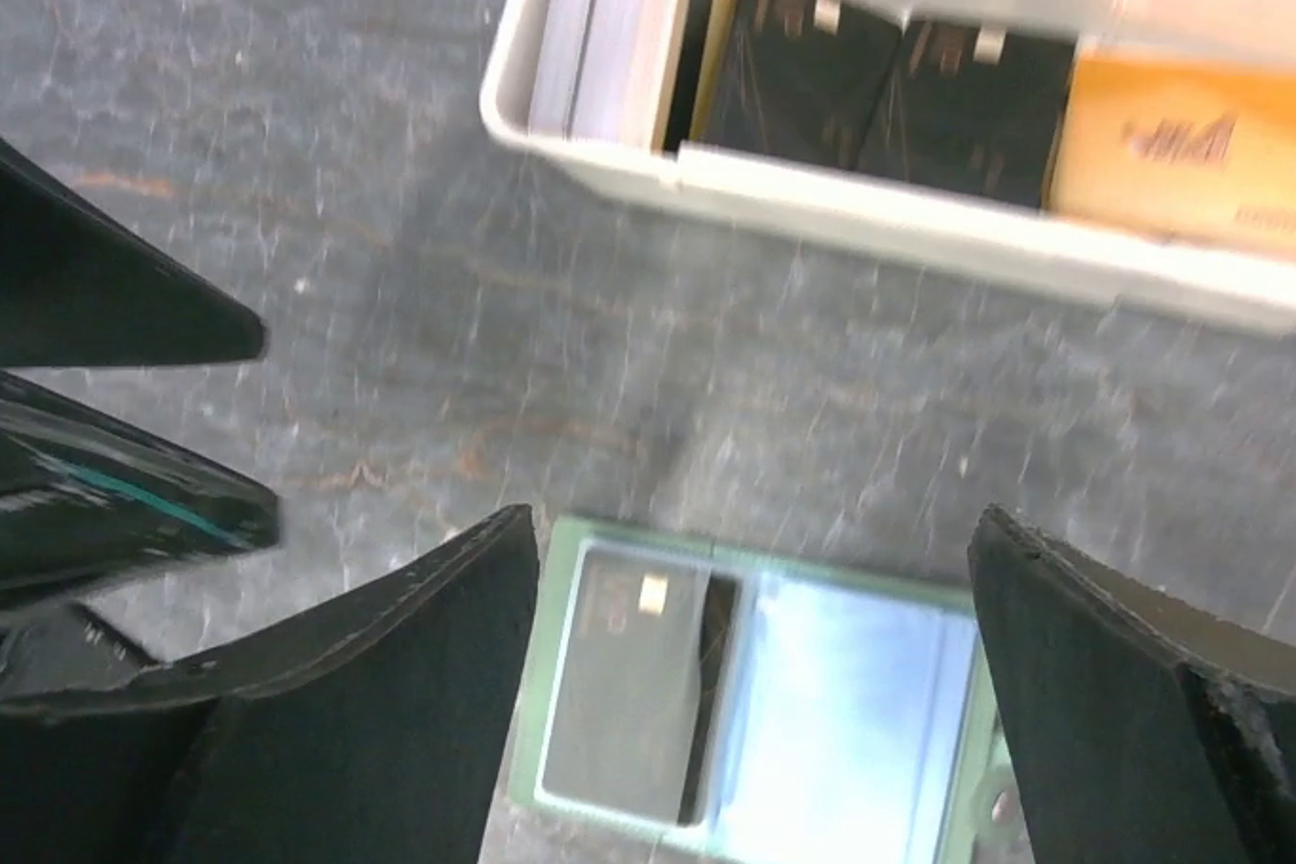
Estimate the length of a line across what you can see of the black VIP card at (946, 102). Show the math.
Real size: about 5.6 cm
Endpoints: (885, 90), (1060, 125)
Size in the image = sqrt((1060 - 885)^2 + (125 - 90)^2) = 178 px
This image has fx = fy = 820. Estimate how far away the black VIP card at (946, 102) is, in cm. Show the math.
Depth = focal length * real size / size in the image = 820 * 5.6 / 178 = 25.8 cm
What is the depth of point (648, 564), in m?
0.281
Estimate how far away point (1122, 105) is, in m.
0.257
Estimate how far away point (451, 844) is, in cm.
10.7
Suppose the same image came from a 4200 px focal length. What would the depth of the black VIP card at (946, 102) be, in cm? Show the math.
Depth = focal length * real size / size in the image = 4200 * 5.6 / 178 = 132.1 cm
